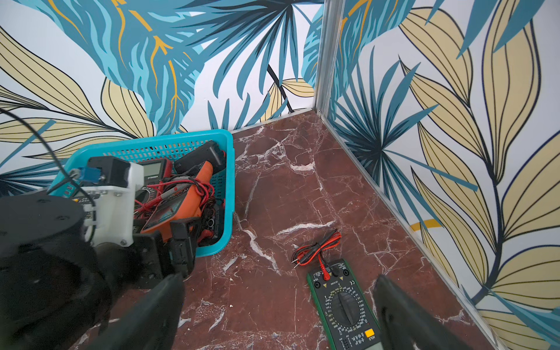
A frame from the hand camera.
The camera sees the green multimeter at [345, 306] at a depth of 12.5 inches.
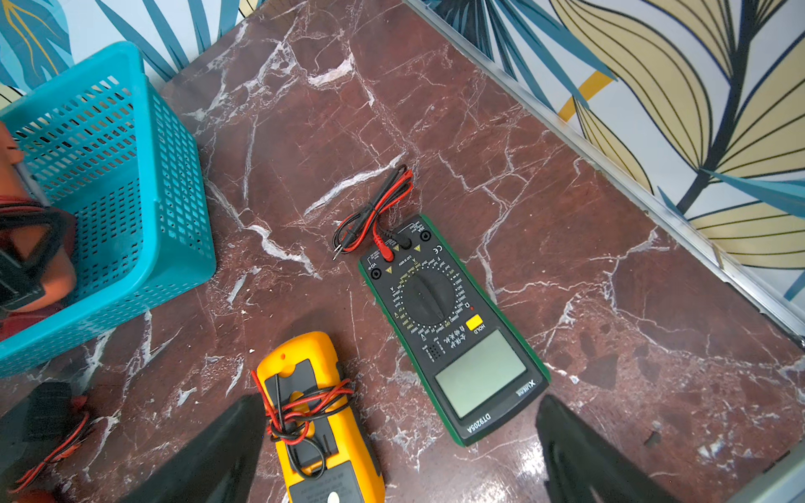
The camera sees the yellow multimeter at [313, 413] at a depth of 8.8 inches.
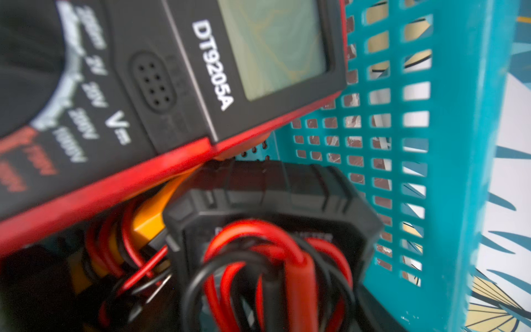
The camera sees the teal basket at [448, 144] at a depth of 2.9 inches.
